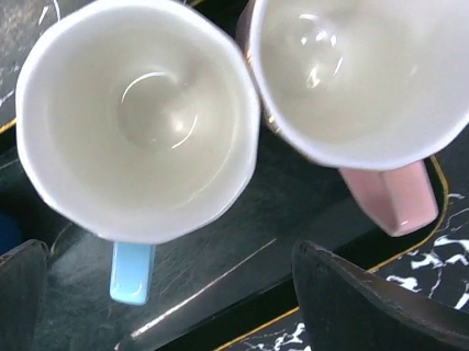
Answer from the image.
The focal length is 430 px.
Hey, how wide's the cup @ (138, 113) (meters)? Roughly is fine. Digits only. 0.08
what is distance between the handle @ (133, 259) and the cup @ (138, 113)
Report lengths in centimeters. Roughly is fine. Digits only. 9
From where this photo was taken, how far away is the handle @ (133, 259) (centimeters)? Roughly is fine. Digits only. 17
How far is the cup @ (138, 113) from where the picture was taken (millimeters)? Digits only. 228
